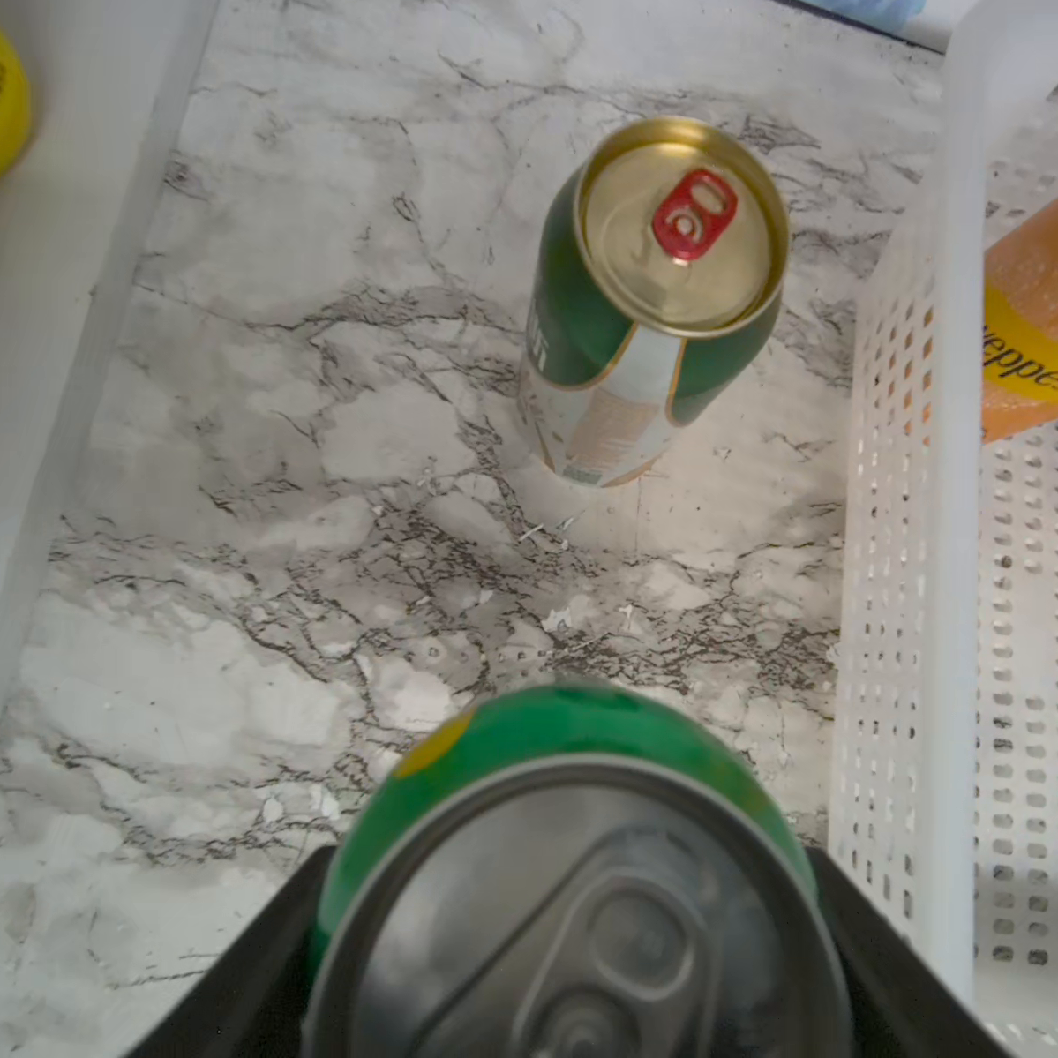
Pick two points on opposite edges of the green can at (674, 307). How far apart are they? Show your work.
Actual span ≈ 5.9 cm
Edges: (534, 283), (773, 324)
Span in the image = sqrt((773 - 534)^2 + (324 - 283)^2) = 242 px
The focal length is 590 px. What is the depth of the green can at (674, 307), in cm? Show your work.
Distance from the camera = focal length * actual span / span in the image = 590 * 5.9 / 242 = 14.4 cm
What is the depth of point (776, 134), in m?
0.287
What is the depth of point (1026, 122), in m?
0.205
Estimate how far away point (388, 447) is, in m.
0.236
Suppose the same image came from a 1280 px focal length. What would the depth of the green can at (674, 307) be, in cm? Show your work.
Distance from the camera = focal length * actual span / span in the image = 1280 * 5.9 / 242 = 31.2 cm
